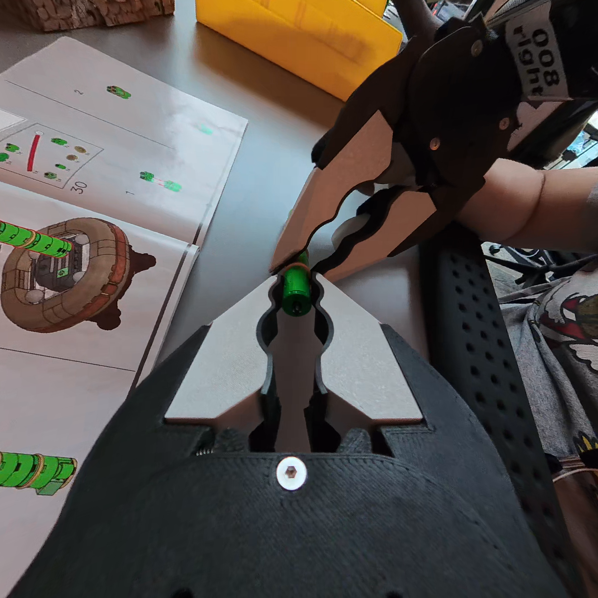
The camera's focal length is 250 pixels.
Q1. the depth at the point at [513, 243]?
A1. Approx. 13.5 inches.

Q2. Find the distance between the yellow box @ [307, 42] and the camera.
A2. Approx. 14.0 inches.

Q3. Say the depth of the open instruction booklet @ [97, 162].
A3. Approx. 7.3 inches.

Q4. In this picture, how far from the camera is the point at [591, 405]?
A4. Approx. 8.7 inches.

Q5. How far away from the viewer does the point at [24, 17] sit?
A5. Approx. 8.7 inches.

Q6. What's the z-distance of the point at [294, 214] from the camera?
A6. Approx. 5.7 inches.

Q7. Is the point at [239, 33] nearer the camera than the point at [73, 164] is? Return a boolean.
A7. False

